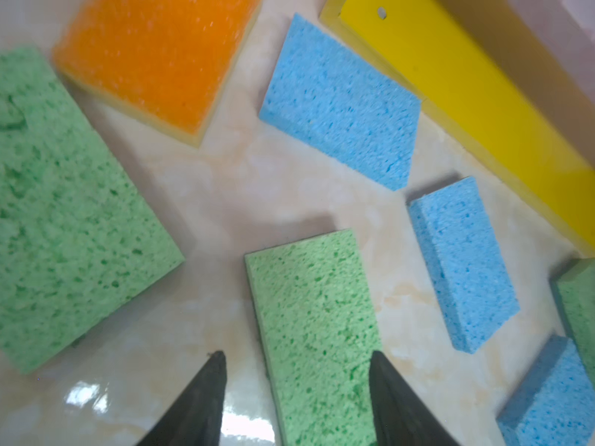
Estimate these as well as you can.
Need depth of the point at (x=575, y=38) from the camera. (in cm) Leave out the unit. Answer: 38.4
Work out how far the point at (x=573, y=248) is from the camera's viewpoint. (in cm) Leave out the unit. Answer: 29.8
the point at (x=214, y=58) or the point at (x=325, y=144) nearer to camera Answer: point at (x=214, y=58)
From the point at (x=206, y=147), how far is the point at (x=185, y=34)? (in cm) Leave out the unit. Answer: 5.7
